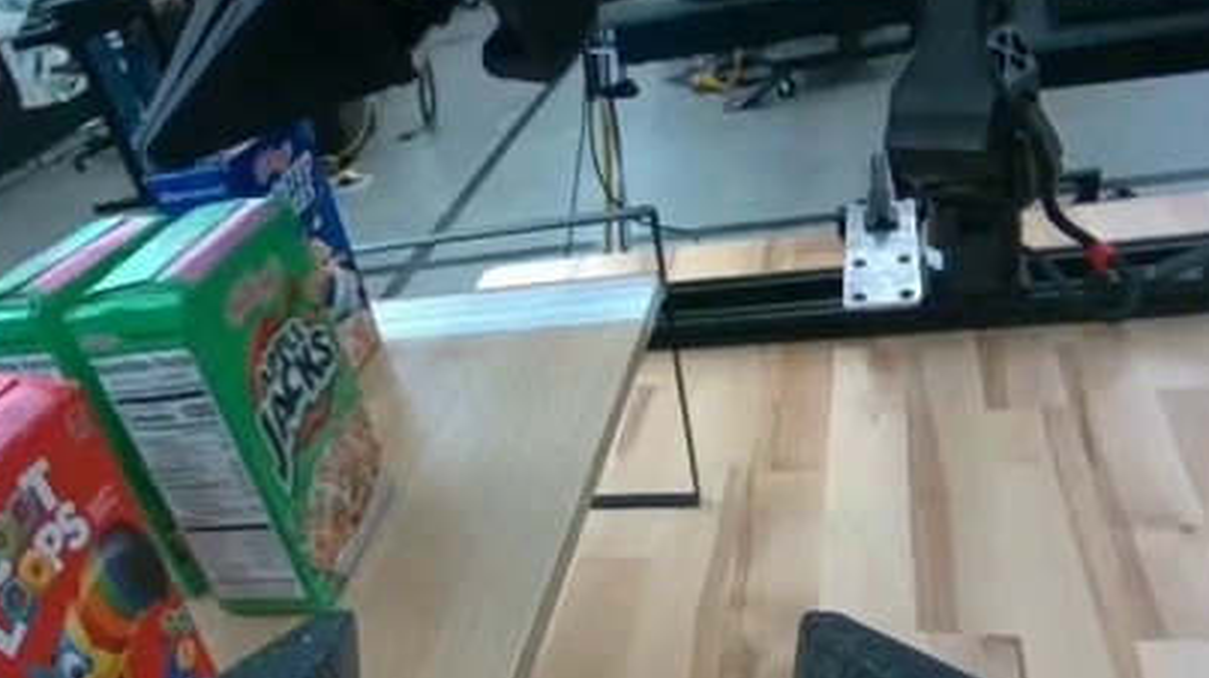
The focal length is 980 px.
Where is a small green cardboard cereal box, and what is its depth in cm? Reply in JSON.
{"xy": [205, 337], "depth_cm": 28.4}
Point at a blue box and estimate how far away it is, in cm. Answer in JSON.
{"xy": [274, 163], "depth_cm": 41.4}
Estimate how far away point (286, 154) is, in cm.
42.4
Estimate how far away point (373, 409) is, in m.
0.442
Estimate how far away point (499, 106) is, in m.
4.580
